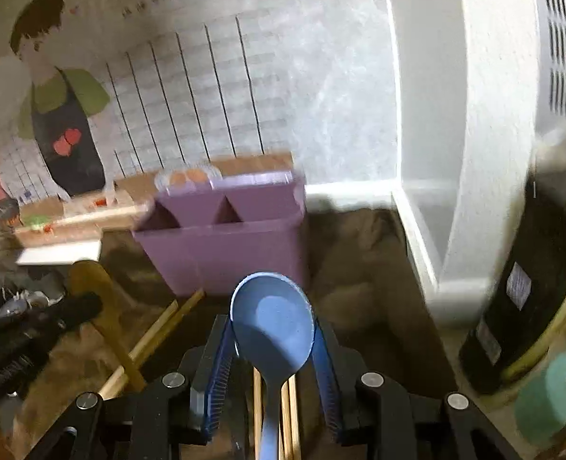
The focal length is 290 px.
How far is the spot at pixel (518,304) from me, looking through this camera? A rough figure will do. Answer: 15 cm
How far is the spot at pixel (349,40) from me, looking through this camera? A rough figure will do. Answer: 30 cm
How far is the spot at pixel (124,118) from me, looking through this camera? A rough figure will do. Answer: 38 cm
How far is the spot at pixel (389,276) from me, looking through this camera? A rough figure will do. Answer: 27 cm
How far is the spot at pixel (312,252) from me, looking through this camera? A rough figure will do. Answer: 37 cm
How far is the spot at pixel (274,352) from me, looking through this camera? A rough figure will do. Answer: 11 cm
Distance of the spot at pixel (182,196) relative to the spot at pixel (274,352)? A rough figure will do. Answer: 28 cm
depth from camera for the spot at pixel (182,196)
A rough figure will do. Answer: 35 cm
